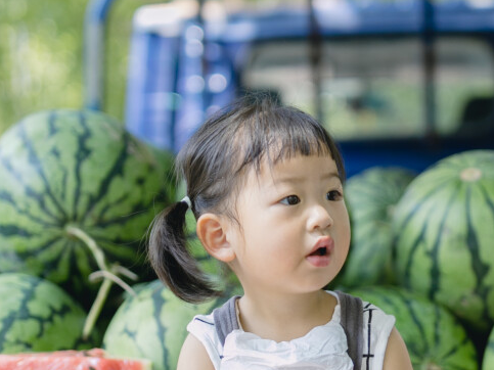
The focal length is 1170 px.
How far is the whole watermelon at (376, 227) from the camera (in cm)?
379.1
